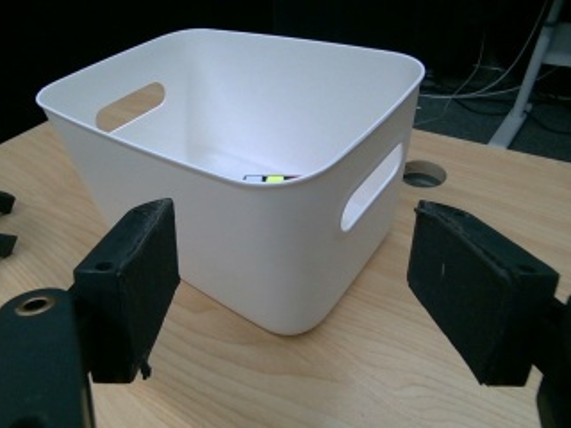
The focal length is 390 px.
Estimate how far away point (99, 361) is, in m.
0.07
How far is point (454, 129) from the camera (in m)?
1.60
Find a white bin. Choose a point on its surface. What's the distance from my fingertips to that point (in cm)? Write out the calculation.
Where the fingertips would meet: at (292, 236), depth ≈ 11.2 cm
White bin: at (282, 104), depth ≈ 37.2 cm
Forward = object depth − fingertip depth = 37.2 − 11.2 = 26.0 cm
Right of the fingertips ≈ 1.2 cm
Down from the fingertips ≈ -11.1 cm
Total distance = √(forward² + right² + down²) = √(26.0² + 1.2² + (-11.1)²) = 28.3 cm
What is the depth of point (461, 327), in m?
0.08
